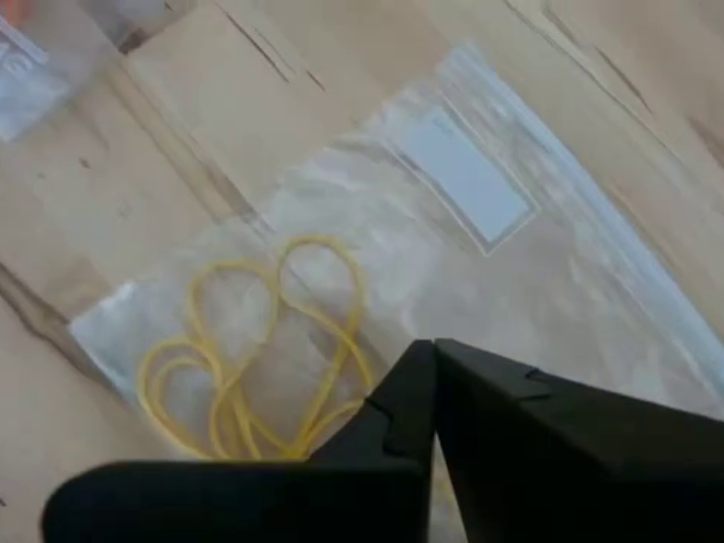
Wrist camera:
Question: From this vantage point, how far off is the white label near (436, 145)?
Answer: roughly 16.1 cm

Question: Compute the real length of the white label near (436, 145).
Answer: roughly 4.7 cm

